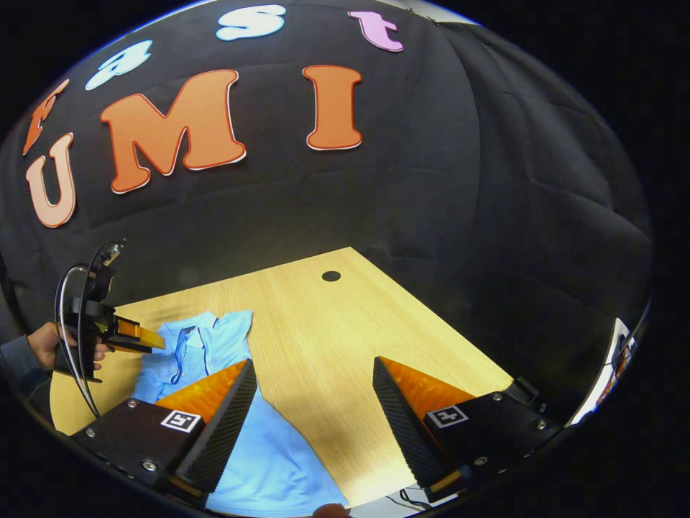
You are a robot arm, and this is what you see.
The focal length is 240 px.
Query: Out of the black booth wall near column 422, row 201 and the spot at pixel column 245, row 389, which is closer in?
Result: the spot at pixel column 245, row 389
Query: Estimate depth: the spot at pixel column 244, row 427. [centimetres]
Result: 21.8 cm
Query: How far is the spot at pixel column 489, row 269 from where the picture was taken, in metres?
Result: 0.727 m
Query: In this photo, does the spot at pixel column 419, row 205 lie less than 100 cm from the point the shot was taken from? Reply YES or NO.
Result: YES
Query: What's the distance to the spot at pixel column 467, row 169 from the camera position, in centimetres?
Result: 67.0 cm
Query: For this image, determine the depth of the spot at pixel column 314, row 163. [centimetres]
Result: 54.2 cm
